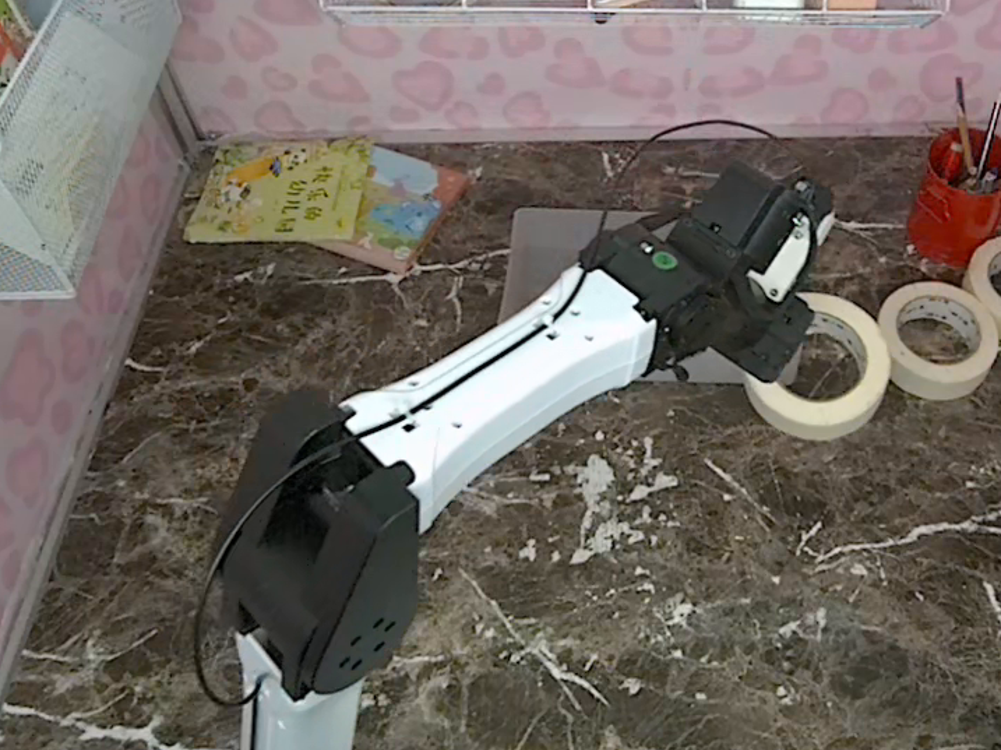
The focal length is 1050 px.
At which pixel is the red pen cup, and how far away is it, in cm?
(964, 183), 102.9 cm
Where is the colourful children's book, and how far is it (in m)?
(363, 197), 1.164 m
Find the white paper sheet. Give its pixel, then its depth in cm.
(70, 88), 87.8 cm
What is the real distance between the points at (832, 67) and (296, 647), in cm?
89.9
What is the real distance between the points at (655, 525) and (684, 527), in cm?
2.6
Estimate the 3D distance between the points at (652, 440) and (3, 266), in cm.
55.8
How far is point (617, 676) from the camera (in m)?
0.849
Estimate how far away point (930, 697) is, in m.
0.836
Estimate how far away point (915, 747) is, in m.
0.812
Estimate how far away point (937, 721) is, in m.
0.824
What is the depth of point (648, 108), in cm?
125.4
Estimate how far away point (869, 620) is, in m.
0.876
